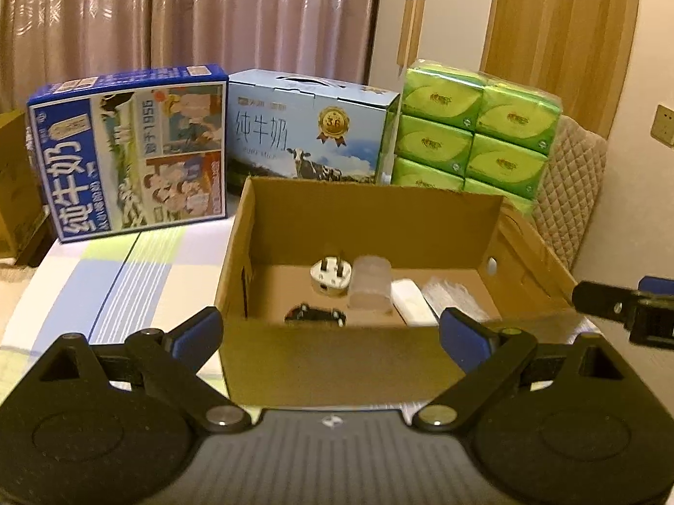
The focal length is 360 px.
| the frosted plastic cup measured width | 0.051 metres |
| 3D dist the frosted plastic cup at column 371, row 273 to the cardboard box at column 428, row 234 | 0.093 metres |
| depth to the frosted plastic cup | 0.443 metres |
